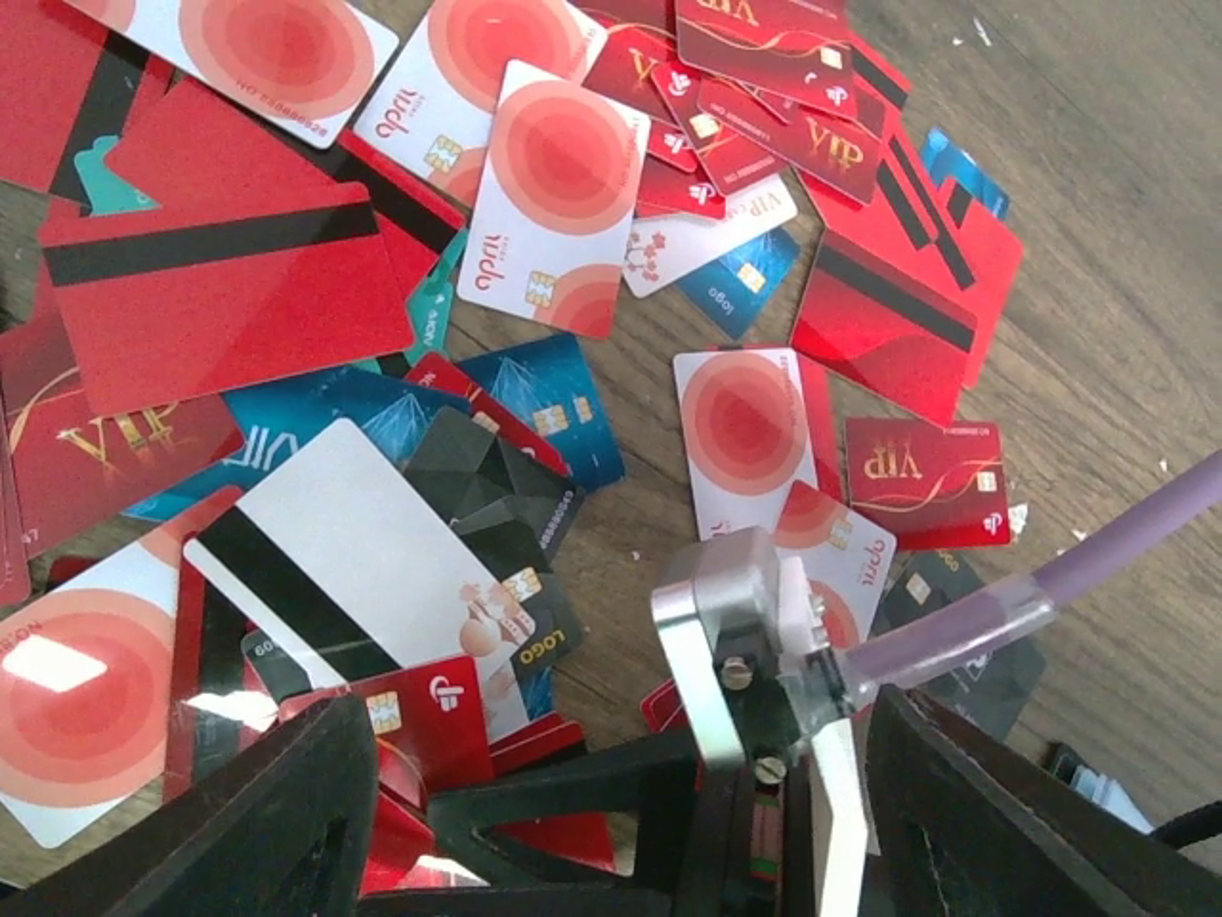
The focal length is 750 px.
(1) For this image, determine the depth of the red chip card at x=184, y=300. Measure in centimetres. Answer in a sentence.
Solution: I'd estimate 20.4 centimeters.
(2) check: width of the red chip card at x=184, y=300 < 4 centimeters?
Solution: No
(3) How much distance lies between the red chip card at x=184, y=300 and the red credit card at x=736, y=163, point to point in centimetres? Tell me briefly.
Solution: About 19.5 centimeters, straight-line.
(4) Looking at this photo, what's the depth of the red credit card at x=736, y=163 in centimetres? Answer in a sentence.
Solution: The red credit card at x=736, y=163 sits about 28.3 centimeters away.
